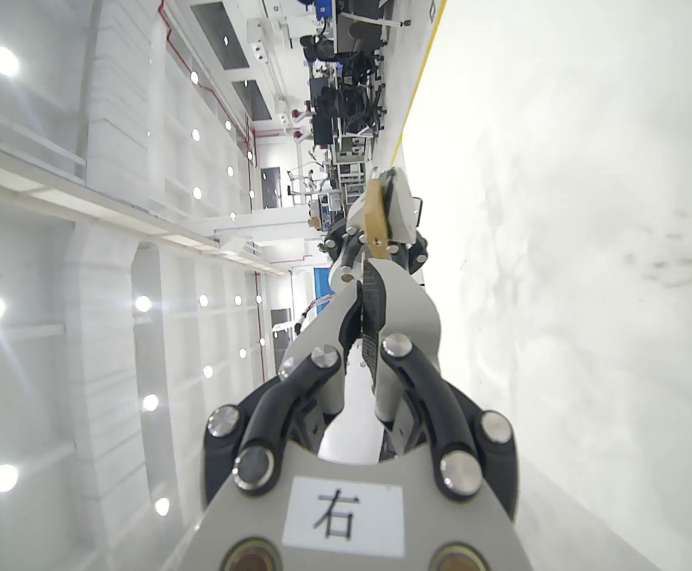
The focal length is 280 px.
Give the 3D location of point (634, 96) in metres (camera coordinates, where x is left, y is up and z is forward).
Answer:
(-0.164, 0.107, 0.139)

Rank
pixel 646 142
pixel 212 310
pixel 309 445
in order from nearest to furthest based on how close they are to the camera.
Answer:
pixel 309 445
pixel 646 142
pixel 212 310

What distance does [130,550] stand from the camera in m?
2.948

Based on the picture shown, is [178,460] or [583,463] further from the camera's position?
[178,460]

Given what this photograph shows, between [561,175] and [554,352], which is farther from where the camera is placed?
[554,352]

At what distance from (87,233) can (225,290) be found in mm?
2965

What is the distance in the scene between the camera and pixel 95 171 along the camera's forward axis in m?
2.720

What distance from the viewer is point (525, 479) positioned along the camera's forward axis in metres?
0.324

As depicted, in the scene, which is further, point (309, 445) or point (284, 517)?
point (309, 445)

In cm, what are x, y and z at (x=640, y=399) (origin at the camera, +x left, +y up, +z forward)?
(-18.9, -7.4, 16.7)

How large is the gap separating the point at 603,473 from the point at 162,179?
182.22 inches

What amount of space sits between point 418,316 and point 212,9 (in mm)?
6239

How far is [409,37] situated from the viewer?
2.465 m

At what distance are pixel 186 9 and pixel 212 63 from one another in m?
0.916

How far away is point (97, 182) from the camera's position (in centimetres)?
271.6

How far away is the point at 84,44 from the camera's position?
257.4 cm

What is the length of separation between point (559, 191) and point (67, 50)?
4.379 metres

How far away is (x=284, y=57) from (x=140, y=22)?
2.213 meters

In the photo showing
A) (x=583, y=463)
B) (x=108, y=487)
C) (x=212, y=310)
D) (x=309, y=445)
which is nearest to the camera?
(x=309, y=445)

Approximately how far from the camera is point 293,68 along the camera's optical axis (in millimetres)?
4723

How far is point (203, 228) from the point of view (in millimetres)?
4550

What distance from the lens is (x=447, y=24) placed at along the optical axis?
34.7cm

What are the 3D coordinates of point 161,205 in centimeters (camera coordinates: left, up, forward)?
(249.6, 110.2, 370.1)
